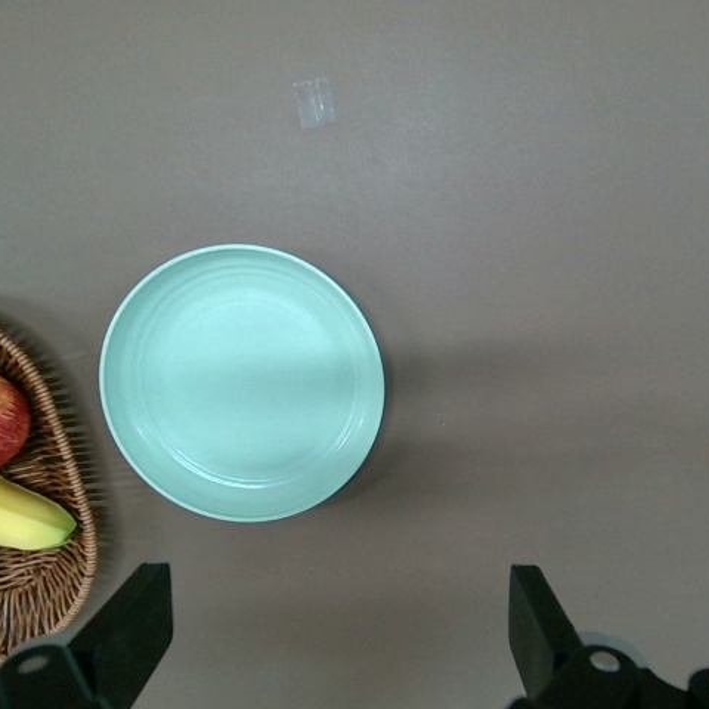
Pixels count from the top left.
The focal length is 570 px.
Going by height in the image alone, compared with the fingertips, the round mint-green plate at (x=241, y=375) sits higher.
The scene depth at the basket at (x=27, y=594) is 440 millimetres.
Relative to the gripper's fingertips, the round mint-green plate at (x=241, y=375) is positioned 89 millimetres left, 29 millimetres up and 254 millimetres forward.
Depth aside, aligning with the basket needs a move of 263 millimetres left and 143 millimetres down.
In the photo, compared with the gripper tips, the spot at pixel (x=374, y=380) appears higher.
